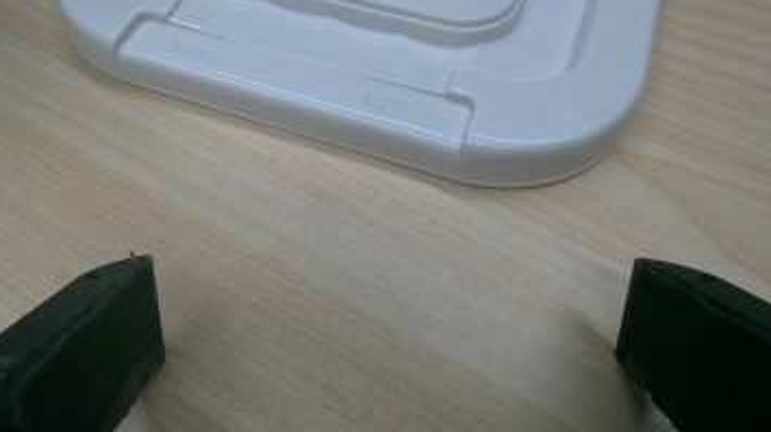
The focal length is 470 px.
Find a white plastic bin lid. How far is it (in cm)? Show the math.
Location: (470, 79)
Edges: (135, 83), (643, 83)
Apparent size = 643 − 135 = 508 px
Physical size ≈ 13.1 cm
Depth = focal length × physical size ÷ apparent size = 470 × 13.1 ÷ 508 = 12.1 cm
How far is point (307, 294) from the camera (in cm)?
10.3
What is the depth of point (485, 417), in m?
0.09
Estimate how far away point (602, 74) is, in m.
0.12
